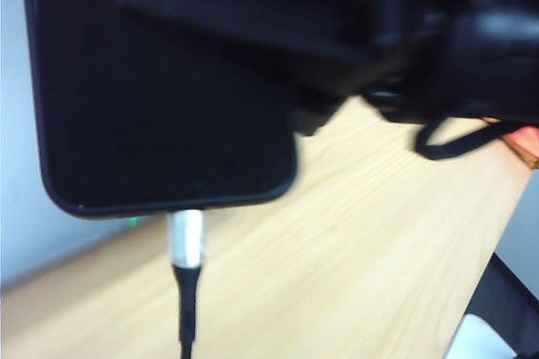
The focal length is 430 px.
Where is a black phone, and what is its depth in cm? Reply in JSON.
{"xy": [155, 122], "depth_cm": 13.6}
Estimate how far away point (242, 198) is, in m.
0.14
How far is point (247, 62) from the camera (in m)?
0.15
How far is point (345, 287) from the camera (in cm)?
32.2
